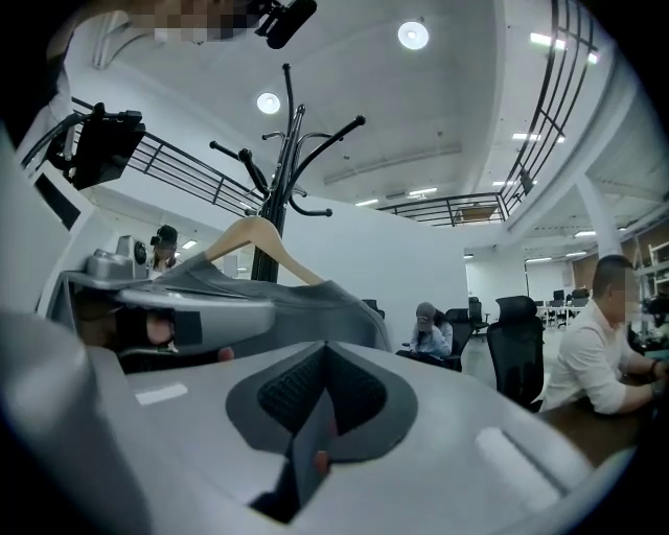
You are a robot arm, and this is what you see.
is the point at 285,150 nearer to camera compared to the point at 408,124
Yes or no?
Yes.
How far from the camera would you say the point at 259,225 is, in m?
0.24
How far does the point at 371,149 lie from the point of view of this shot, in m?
4.26
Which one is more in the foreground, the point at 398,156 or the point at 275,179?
point at 275,179
